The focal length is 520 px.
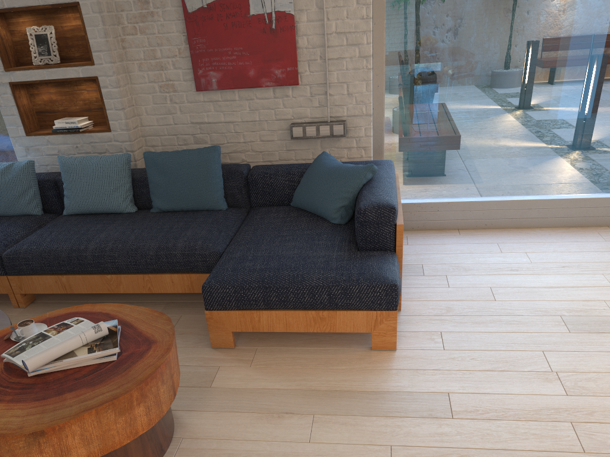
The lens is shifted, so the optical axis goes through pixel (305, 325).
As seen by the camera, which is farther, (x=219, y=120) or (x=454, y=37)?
(x=219, y=120)

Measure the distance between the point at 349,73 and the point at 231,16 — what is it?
87 cm

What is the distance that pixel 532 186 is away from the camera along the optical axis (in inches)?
153

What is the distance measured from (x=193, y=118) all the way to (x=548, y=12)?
2.49 meters

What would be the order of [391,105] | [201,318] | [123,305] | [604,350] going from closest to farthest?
[123,305], [604,350], [201,318], [391,105]

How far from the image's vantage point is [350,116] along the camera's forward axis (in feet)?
12.2

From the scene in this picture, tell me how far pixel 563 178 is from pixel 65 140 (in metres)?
3.71

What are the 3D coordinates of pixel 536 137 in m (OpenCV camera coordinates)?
(1.66, -1.35, 3.72)

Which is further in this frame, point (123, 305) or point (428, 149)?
point (428, 149)

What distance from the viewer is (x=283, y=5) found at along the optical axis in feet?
11.1

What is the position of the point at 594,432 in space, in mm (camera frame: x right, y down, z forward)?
(1173, 434, 2101)

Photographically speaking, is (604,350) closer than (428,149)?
Yes

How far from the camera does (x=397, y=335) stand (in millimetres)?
2826

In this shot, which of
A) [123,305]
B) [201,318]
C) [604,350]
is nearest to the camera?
[123,305]

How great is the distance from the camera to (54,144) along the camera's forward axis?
3.91m

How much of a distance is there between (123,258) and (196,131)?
1.34 m

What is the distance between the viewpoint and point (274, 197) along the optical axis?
3609 mm

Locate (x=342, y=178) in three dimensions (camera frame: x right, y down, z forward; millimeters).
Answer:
(227, -897, 3165)

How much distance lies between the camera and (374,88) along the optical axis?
11.9 feet

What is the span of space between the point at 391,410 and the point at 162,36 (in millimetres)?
3034

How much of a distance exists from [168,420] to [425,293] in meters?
1.77

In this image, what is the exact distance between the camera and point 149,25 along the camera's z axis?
11.7 feet

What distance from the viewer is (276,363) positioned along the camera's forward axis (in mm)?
2680
